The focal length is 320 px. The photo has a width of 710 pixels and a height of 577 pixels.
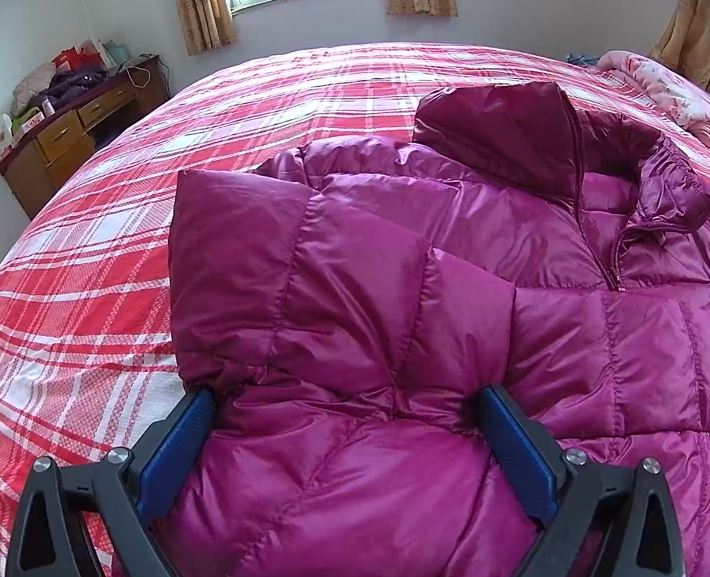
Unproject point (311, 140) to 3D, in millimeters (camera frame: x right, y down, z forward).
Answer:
(-38, -133, 260)

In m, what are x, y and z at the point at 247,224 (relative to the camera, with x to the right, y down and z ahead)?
(-0.038, -0.023, 0.108)

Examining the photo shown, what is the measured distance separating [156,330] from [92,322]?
68 millimetres

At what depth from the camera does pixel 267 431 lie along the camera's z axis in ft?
0.299

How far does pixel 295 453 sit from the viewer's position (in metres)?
0.085

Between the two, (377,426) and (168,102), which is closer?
(377,426)

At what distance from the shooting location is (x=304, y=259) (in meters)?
0.105

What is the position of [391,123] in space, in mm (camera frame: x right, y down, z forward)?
(36, -158, 273)

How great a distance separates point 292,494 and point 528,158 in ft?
0.620

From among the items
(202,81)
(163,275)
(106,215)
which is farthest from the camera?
(202,81)

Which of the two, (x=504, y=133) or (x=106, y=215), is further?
(x=106, y=215)

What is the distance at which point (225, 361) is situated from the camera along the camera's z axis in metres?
0.100

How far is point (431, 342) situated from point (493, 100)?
0.146 meters

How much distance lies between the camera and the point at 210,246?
0.346 feet

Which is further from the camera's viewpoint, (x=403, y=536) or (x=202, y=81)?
(x=202, y=81)

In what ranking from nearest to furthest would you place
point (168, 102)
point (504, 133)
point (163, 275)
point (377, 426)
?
point (377, 426) < point (504, 133) < point (163, 275) < point (168, 102)

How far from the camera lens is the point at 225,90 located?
1.758 feet

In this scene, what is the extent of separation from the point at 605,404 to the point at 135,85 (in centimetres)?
229.8

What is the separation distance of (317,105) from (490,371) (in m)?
0.353

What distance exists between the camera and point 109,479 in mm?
47

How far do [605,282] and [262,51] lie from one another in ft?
6.928

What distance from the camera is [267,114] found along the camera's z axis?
1.139ft

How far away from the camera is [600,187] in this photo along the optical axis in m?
0.156
